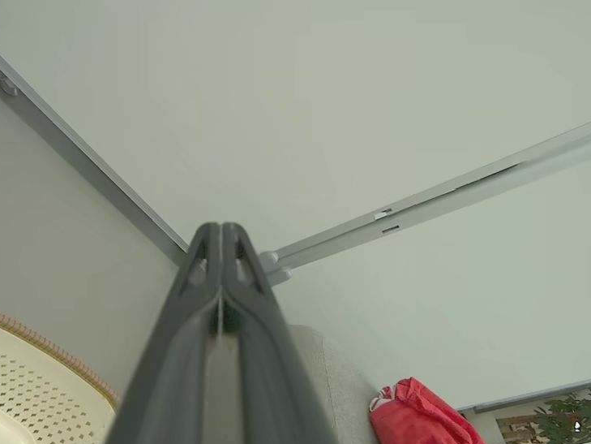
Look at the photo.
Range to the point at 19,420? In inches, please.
That's 17.0 in.

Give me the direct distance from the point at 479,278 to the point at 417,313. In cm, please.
~17.3 cm

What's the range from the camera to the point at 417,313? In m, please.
Somewhere near 1.102 m.

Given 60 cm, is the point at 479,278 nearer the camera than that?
nope

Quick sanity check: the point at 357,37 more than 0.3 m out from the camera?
yep

